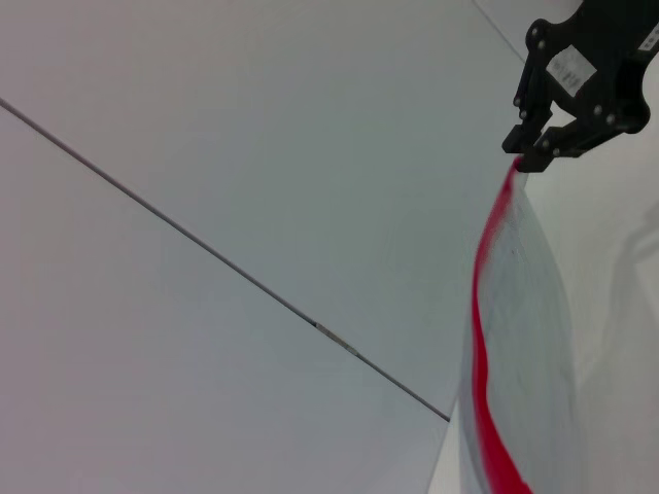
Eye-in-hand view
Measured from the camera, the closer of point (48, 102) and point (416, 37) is point (48, 102).
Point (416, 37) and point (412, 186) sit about 15 cm from each other.
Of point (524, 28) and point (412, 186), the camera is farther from point (524, 28).
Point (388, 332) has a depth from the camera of 53 cm.
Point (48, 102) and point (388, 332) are 31 cm apart.
